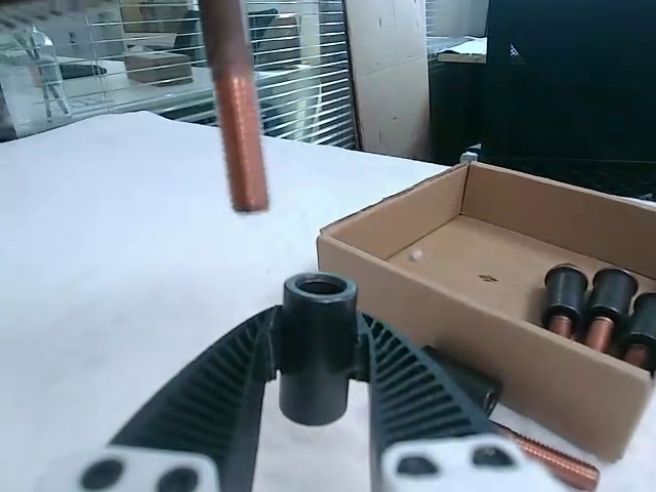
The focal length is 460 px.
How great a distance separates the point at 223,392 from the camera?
9.7cm

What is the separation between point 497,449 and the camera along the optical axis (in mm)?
78

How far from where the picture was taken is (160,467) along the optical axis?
7.3 centimetres

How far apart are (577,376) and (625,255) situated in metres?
0.16

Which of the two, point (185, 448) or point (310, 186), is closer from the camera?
point (185, 448)

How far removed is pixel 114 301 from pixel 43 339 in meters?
0.04

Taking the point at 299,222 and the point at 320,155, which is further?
the point at 320,155

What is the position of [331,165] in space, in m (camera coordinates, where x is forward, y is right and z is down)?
(0.519, -0.006, -0.091)

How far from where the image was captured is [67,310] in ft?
0.95

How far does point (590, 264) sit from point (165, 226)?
330 millimetres

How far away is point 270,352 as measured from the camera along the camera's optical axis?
119 mm

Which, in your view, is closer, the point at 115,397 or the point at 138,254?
the point at 115,397

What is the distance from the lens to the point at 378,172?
0.50 meters

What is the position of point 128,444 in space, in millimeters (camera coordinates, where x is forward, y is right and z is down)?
(80, -36, 34)

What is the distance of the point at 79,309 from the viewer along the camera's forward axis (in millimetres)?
289

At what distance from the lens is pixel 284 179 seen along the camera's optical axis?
1.597 ft
